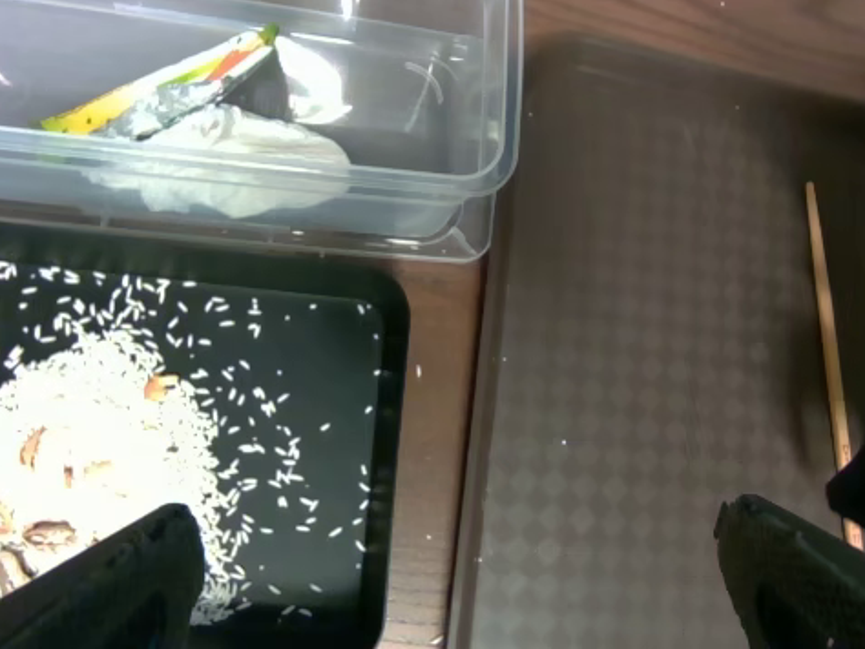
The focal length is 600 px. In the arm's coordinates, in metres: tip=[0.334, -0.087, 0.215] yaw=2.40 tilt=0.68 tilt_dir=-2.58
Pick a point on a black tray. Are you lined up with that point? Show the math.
Black tray: pixel (334, 350)
Where the gripper would land if lowered straight down: (365, 466)
Error right in the picture ≈ -0.017 m
Error up in the picture ≈ 0.060 m
Picture right, in the arm's axes = (cos(yaw), sin(yaw)) = (cos(2.40), sin(2.40)) = (-0.737, 0.675)
Picture up, in the arm's axes = (-sin(yaw), cos(yaw)) = (-0.675, -0.737)
Move = error right · picture right + error up · picture up = -0.017 · (-0.737, 0.675) + 0.060 · (-0.675, -0.737) = (-0.028, -0.056) m
Target = tip + move = (0.334, -0.087) + (-0.028, -0.056) = (0.306, -0.143) m
Distance to move = √((-0.028)² + (-0.056)²) = 0.063 m
Lined up (within 0.02 m)? 0.063 ≥ 0.02, so no
